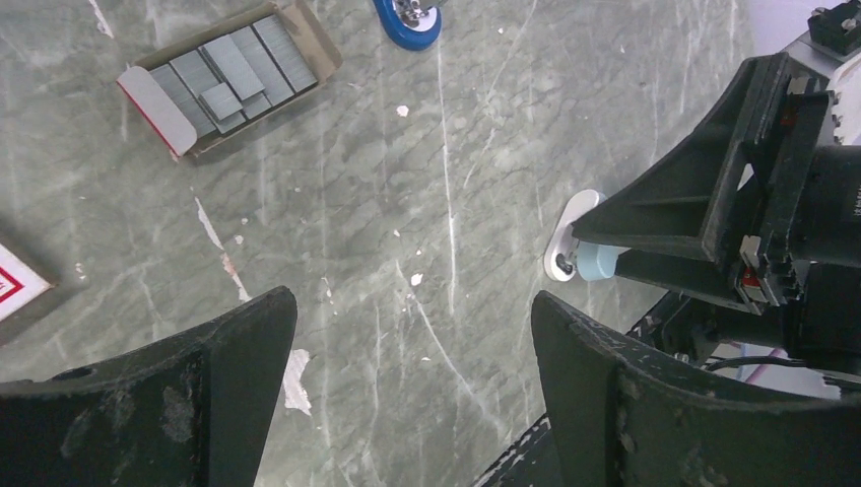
**What left-right shift would put the TCP in line with the little red-and-white box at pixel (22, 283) (centimetres)? Digits only. Positive means left.**
13.2

